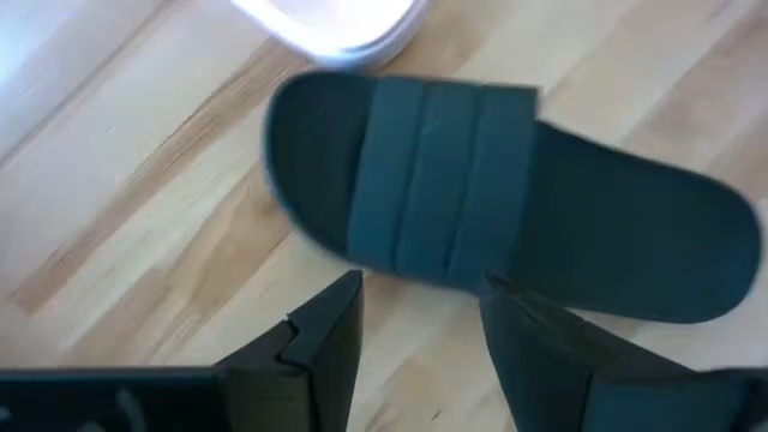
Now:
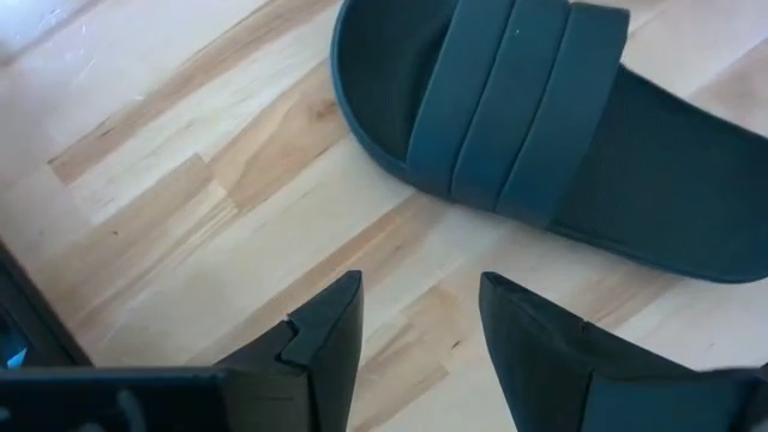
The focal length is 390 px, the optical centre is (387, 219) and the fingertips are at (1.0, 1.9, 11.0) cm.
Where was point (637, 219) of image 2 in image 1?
[587, 271]
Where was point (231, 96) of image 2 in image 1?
[179, 204]
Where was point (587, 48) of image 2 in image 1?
[502, 128]
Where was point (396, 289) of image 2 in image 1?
[369, 371]
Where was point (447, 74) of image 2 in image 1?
[372, 172]
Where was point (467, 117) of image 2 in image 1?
[400, 203]
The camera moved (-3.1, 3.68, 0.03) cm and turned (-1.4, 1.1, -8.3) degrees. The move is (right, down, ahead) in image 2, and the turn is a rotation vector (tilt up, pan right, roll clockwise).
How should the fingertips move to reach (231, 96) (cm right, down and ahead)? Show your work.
In image 1: (179, 204)
Lens distortion: small
With the camera's turn undone = (179, 204) rotated by (1.4, -1.1, 8.3) degrees = (174, 163)
Shift in y = 163 - 96 = 67 px
Pixels from centre = 163 - 219 = -56 px
Depth = (focal length * move down - pixels from centre * move ahead) / shift = (390 * 3.68 - (-56) * 0.03) / 67 = (1435.2 - (-1.68)) / 67 = 1436.88 / 67 = 21.4 cm
Right of the camera = (x - centre x) * depth / focal length = (231 - 387) * 21.4 / 390 = -8.6 cm
Down from the camera = (y - centre y) * depth / focal length = (96 - 219) * 21.4 / 390 = -6.7 cm
Offset = (right, down, depth) - fingertips = (-8.6, -6.7, 21.4) - (1.0, 1.9, 11.0) = (-9.6, -8.6, 10.4) cm
Between the fingers? no
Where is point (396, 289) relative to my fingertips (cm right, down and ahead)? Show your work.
In image 1: (369, 371)
Lens distortion: small
With the camera's turn undone = (369, 371) rotated by (1.4, -1.1, 8.3) degrees = (341, 356)
Shift in y = 356 - 289 = 67 px
Pixels from centre = 356 - 219 = 137 px
Depth = (focal length * move down - pixels from centre * move ahead) / shift = (390 * 3.68 - 137 * 0.03) / 67 = (1435.2 - 4.11) / 67 = 1431.09 / 67 = 21.4 cm
Right of the camera = (x - centre x) * depth / focal length = (396 - 387) * 21.4 / 390 = 0.5 cm
Down from the camera = (y - centre y) * depth / focal length = (289 - 219) * 21.4 / 390 = 3.8 cm
Offset = (right, down, depth) - fingertips = (0.5, 3.8, 21.4) - (1.0, 1.9, 11.0) = (-0.5, 1.9, 10.4) cm
Between the fingers? no
